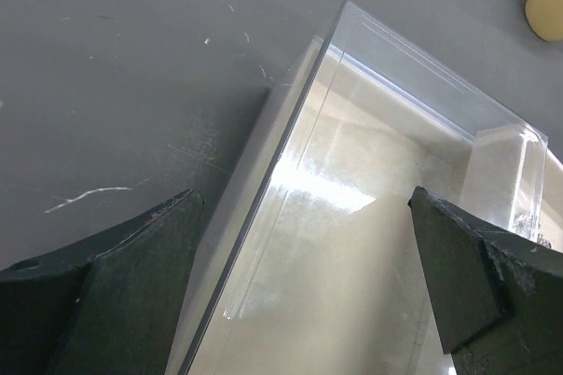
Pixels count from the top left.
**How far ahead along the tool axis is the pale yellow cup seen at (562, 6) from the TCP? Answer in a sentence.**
To be level with the pale yellow cup seen at (562, 6), the gripper must still advance 27.7 cm.

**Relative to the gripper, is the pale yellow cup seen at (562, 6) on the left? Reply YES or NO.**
NO

